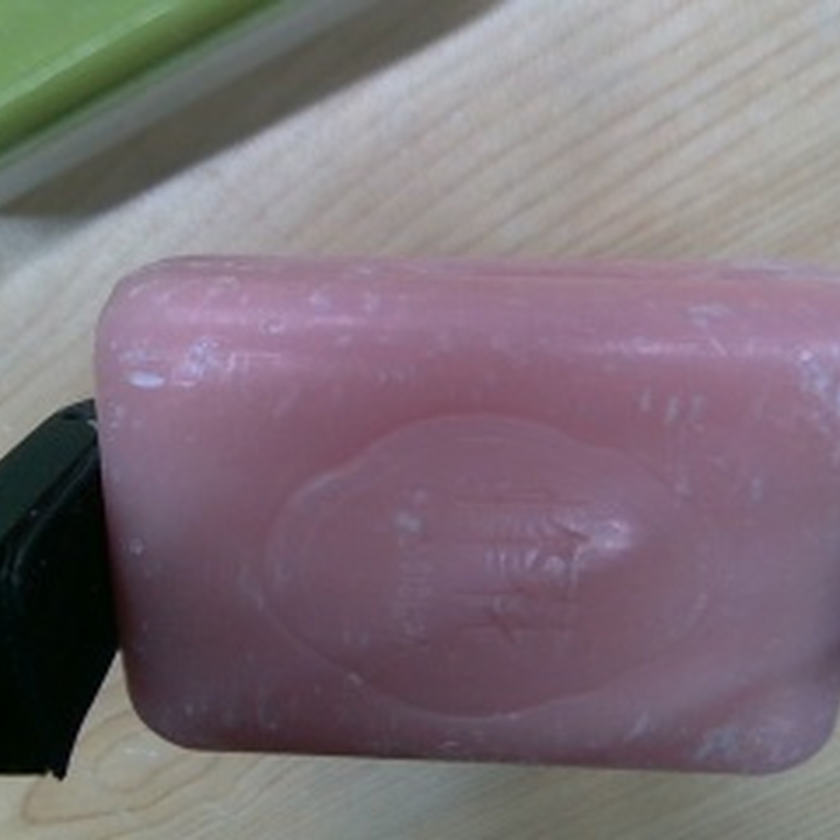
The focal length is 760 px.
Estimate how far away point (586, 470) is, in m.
0.068
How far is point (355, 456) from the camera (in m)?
0.069
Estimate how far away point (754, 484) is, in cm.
6.8
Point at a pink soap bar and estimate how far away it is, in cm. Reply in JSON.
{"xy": [502, 488], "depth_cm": 6.9}
